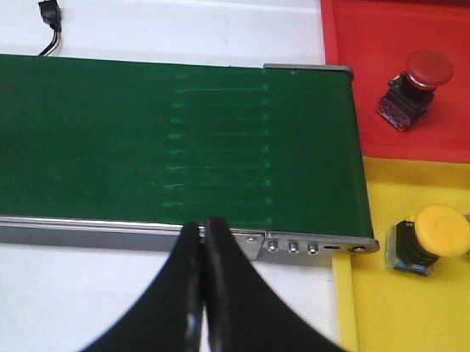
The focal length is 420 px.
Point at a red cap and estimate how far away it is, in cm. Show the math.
Location: (430, 70)
Endpoints: (411, 79), (446, 58)
Size in the image = √((446 - 411)² + (79 - 58)²) = 41 px
True size ≈ 3.7 cm
Distance = focal length · true size / size in the image = 420 · 3.7 / 41 = 37.9 cm
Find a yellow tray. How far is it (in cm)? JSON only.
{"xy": [391, 310], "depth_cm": 33.1}
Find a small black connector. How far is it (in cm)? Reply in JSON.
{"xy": [50, 13], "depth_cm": 47.7}
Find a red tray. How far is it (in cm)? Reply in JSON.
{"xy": [384, 13], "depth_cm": 49.1}
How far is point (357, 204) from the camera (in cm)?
30.6
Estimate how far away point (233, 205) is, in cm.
30.6
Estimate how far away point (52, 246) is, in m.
0.361
